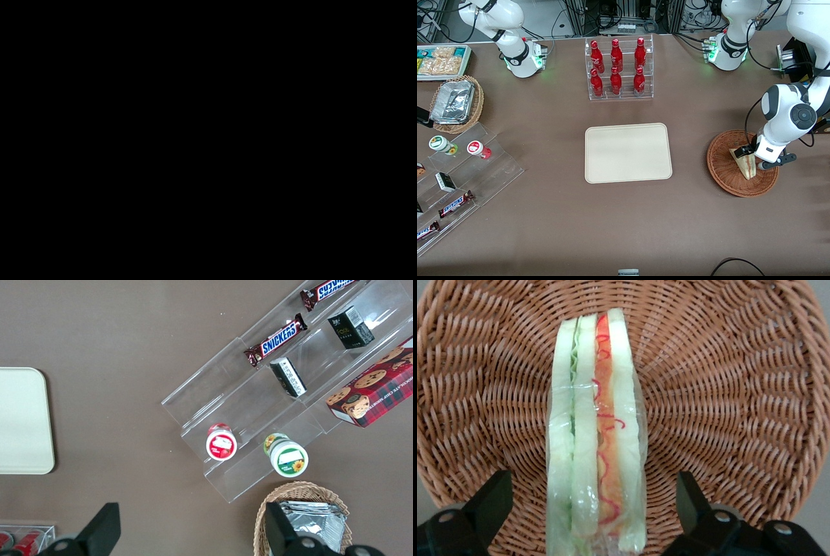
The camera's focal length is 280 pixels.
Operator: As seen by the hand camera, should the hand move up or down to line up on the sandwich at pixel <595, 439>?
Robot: up
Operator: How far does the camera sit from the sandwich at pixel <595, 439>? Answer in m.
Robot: 0.144
